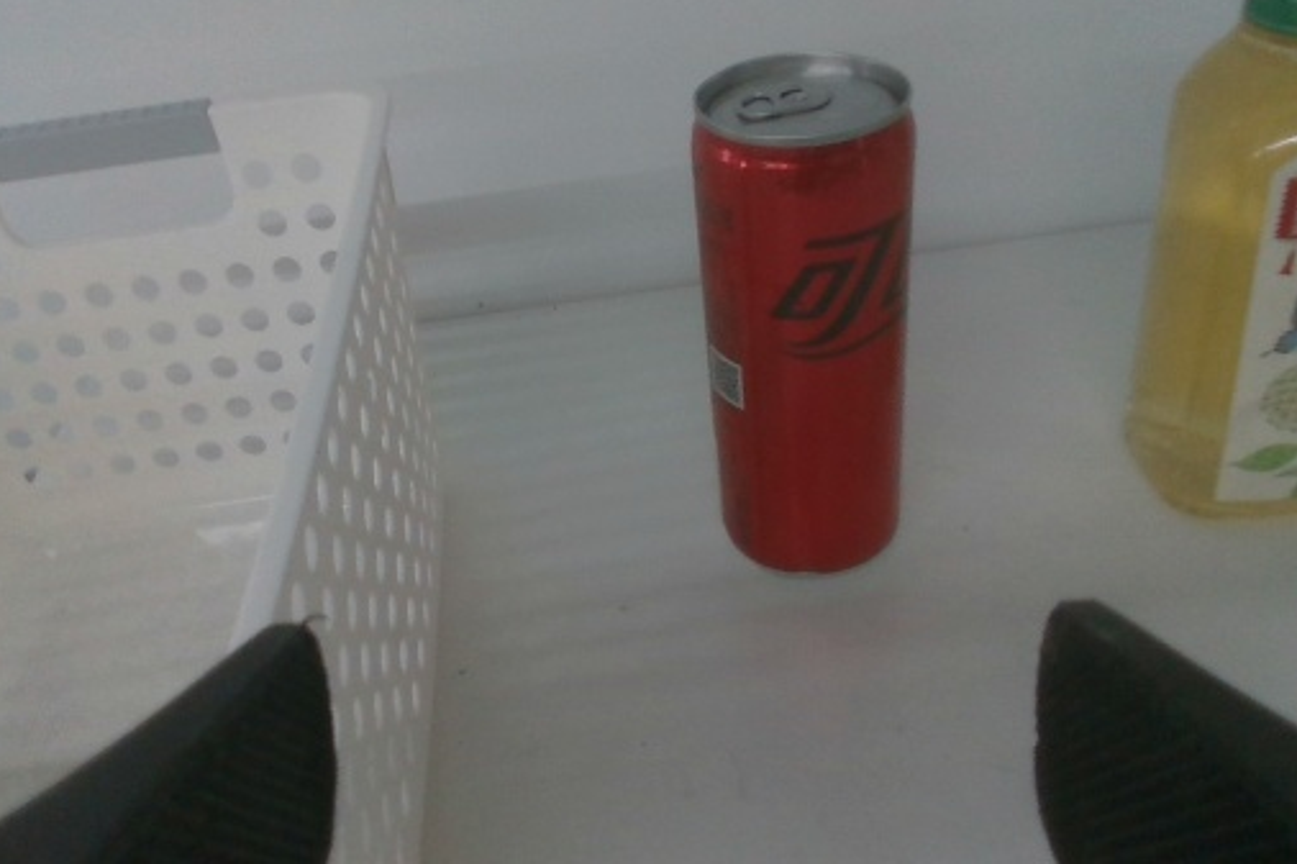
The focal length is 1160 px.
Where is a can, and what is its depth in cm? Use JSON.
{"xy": [806, 132], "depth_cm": 26.7}
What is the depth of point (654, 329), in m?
0.482
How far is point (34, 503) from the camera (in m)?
0.400
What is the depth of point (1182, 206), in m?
0.319
